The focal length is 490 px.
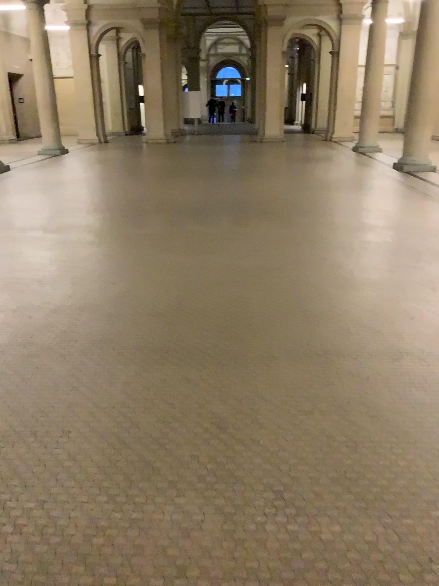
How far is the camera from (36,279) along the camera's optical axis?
432 cm

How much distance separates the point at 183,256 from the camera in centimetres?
488

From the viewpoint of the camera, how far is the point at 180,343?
3199 mm

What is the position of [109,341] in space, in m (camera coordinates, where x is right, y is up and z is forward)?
(-0.72, -0.36, 3.22)

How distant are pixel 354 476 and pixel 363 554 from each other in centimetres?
39

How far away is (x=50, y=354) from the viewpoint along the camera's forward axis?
305 cm

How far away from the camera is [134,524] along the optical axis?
1814 mm

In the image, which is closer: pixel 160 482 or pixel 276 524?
pixel 276 524

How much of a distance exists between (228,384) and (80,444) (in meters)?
0.86

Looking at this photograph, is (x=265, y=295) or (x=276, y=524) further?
(x=265, y=295)

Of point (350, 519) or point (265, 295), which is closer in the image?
point (350, 519)

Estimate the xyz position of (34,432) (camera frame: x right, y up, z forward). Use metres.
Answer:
(-0.88, -0.70, 2.32)

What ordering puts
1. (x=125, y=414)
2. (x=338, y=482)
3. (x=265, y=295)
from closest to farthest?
(x=338, y=482) → (x=125, y=414) → (x=265, y=295)

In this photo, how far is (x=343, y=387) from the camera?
2.67 meters

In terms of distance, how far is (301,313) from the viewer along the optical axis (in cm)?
361

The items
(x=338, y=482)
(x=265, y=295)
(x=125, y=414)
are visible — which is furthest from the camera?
(x=265, y=295)

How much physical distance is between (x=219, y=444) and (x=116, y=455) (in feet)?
1.53

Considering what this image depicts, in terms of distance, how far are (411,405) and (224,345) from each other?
3.88ft

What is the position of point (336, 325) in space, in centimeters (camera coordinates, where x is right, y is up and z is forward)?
(83, -27, 343)

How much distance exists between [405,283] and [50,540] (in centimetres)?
341

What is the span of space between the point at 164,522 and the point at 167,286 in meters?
2.50

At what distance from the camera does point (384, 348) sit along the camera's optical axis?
10.2 feet

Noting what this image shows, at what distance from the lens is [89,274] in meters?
4.42
